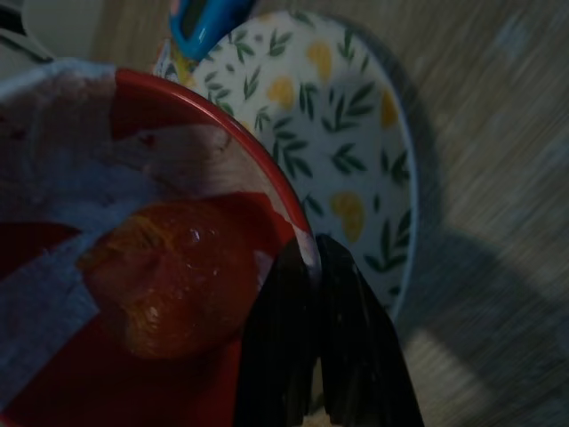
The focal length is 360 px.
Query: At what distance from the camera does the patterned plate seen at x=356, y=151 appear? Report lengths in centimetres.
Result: approx. 15.0 centimetres
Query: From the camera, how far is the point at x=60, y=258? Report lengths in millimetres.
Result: approx. 142 millimetres
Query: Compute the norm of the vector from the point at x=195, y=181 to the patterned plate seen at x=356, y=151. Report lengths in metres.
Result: approx. 0.066 metres
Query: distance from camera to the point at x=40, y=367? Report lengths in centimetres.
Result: approx. 13.0 centimetres
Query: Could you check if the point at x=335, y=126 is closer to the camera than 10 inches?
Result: yes
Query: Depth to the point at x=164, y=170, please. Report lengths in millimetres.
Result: approx. 133 millimetres
